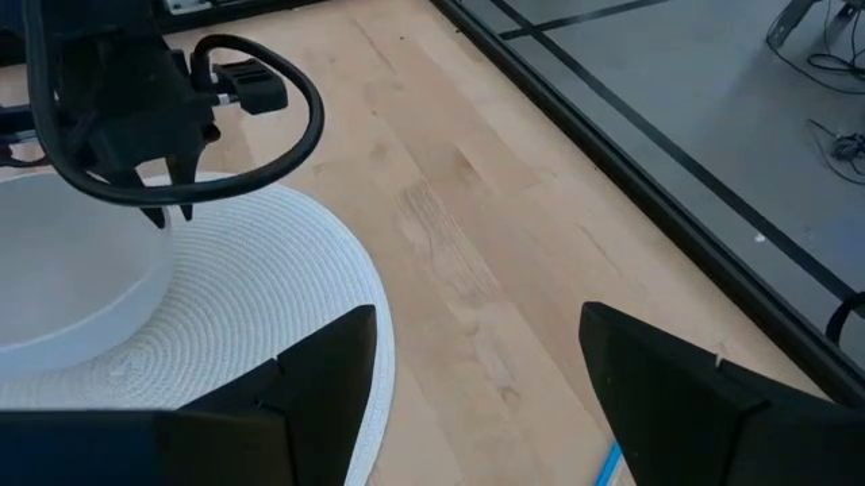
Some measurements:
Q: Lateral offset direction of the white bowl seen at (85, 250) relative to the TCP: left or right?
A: left
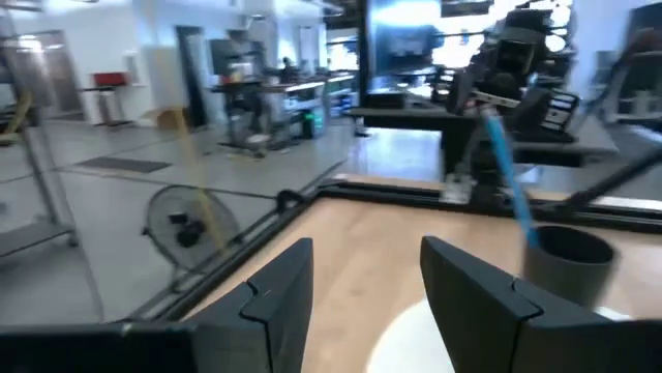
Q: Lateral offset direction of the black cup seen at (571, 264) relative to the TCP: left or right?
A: right
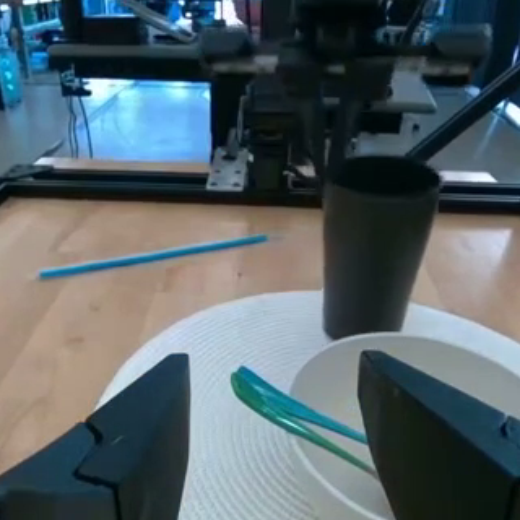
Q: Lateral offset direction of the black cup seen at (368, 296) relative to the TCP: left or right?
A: right
